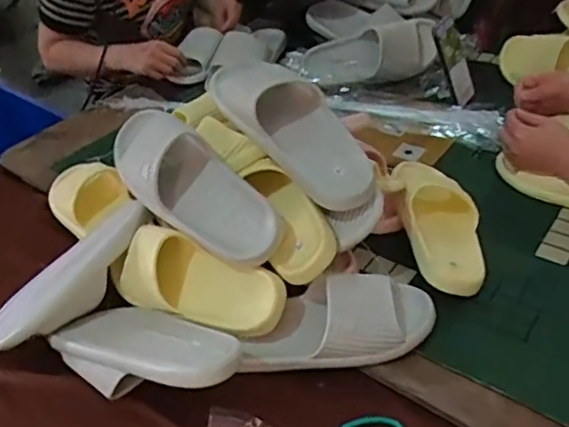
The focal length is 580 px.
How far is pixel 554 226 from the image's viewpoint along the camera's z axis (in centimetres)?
83.6

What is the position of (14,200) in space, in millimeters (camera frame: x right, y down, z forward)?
(-449, -22, 958)

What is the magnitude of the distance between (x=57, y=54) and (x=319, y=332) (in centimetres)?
99.8

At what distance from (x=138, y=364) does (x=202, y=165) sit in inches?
10.01

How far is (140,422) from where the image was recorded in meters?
0.643

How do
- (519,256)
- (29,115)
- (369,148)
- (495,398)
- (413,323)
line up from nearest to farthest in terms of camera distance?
1. (495,398)
2. (413,323)
3. (519,256)
4. (369,148)
5. (29,115)

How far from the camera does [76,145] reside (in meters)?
1.077

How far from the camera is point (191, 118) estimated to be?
915 mm

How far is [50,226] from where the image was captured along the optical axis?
2.962 feet

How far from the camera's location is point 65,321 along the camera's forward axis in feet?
2.316

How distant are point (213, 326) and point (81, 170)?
388 millimetres

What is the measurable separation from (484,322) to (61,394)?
19.91 inches

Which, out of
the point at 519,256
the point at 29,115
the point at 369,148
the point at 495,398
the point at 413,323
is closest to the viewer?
the point at 495,398

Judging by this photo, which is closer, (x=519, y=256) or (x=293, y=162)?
(x=293, y=162)

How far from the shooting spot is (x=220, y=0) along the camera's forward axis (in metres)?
1.361

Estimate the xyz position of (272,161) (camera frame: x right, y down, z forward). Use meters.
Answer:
(-0.016, -0.067, 0.753)

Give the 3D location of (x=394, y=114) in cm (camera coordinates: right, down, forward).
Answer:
(20.7, -18.6, 110.1)

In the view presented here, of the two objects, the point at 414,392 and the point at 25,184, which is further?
the point at 25,184

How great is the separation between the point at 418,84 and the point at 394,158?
260mm

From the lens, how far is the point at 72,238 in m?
0.893

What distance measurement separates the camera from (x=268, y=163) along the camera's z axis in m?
0.755

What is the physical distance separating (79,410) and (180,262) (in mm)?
204

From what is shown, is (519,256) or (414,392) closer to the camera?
(414,392)
